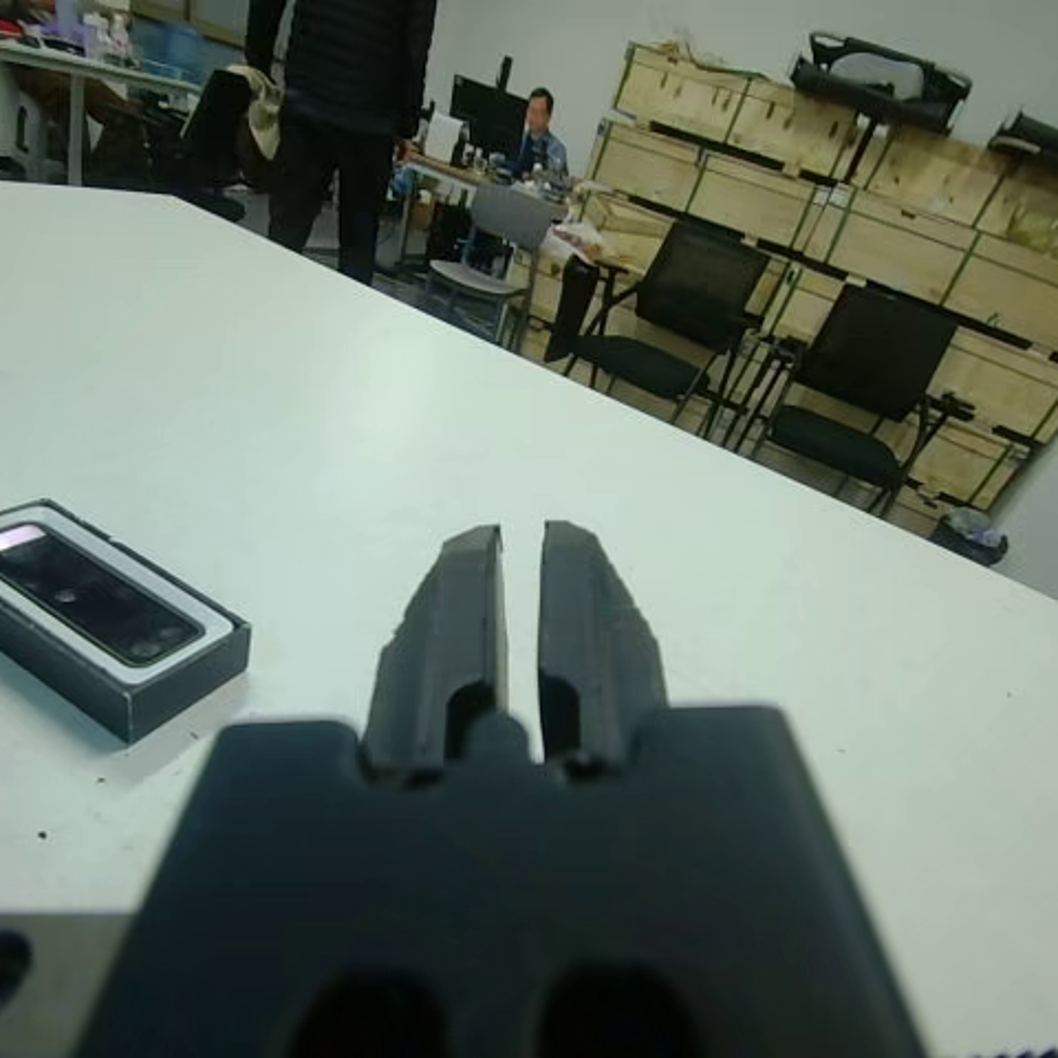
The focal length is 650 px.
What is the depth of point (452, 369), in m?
0.61
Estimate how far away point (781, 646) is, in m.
0.37
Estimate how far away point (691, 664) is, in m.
0.33
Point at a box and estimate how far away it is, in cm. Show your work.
Position in the image: (31, 651)
Edge pixels: (31, 672), (123, 545)
Size in pixels = sqrt((123 - 31)**2 + (672 - 545)**2) = 157 px
Real size ~ 5.5 cm
Depth = focal length * real size / size in pixels = 650 * 5.5 / 157 = 22.8 cm
